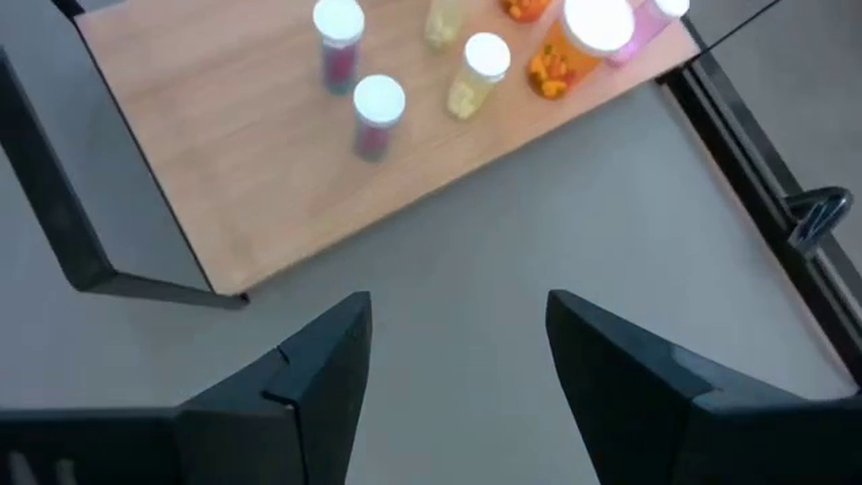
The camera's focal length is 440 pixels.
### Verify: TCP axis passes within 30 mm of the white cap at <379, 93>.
No

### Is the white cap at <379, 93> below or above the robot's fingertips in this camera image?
In the camera image, the white cap at <379, 93> is above the robot's fingertips.

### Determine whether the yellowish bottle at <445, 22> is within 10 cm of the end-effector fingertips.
No

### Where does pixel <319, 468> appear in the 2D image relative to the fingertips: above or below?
Pixel <319, 468> appears below the fingertips in the 2D image.

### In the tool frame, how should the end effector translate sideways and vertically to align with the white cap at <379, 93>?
The gripper should go 3.4 cm left and 4.8 cm up.

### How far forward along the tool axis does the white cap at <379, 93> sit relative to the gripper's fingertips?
That'd be 14.1 cm.

